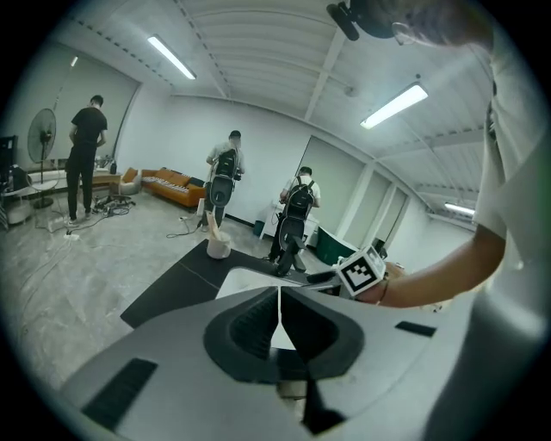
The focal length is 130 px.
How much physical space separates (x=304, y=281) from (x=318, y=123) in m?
3.114

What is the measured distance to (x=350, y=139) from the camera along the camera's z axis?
243.2cm

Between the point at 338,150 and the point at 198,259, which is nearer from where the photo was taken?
the point at 198,259

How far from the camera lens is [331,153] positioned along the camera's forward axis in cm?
279.6

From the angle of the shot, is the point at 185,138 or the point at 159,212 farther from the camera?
the point at 185,138

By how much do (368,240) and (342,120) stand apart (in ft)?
10.005

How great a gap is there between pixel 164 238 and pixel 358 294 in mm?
2108

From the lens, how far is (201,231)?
204.7 cm

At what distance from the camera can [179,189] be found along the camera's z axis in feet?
7.961

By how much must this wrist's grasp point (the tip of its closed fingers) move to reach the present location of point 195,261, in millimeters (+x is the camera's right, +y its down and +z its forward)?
(-318, 99, 320)

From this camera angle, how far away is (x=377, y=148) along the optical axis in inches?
93.25

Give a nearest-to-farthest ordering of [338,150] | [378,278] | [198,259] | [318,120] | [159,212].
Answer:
[378,278]
[198,259]
[159,212]
[318,120]
[338,150]

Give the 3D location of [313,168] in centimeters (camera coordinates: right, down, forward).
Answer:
(86.2, -124.4, 288.5)

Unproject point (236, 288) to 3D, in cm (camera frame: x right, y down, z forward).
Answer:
(-15.0, 24.7, 43.5)

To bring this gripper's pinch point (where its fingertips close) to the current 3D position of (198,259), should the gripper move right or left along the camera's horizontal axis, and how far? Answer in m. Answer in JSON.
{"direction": "left", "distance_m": 0.314}

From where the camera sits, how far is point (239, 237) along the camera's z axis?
7.962 feet

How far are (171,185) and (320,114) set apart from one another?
3609 millimetres

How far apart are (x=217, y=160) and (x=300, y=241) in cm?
187.0

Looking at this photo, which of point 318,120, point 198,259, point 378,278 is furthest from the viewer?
point 318,120

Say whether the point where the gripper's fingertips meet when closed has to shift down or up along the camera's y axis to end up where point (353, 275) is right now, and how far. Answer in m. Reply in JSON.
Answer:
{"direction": "down", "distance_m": 0.047}

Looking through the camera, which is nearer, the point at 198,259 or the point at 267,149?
the point at 198,259

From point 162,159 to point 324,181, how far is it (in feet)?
14.343

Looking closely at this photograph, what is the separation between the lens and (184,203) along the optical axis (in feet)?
7.709

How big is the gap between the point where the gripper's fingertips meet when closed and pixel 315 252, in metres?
3.297

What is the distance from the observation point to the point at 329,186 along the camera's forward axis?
299.3 cm

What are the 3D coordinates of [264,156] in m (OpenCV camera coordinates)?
(-0.285, -1.470, 2.763)

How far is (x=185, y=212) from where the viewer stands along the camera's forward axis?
2.413 metres
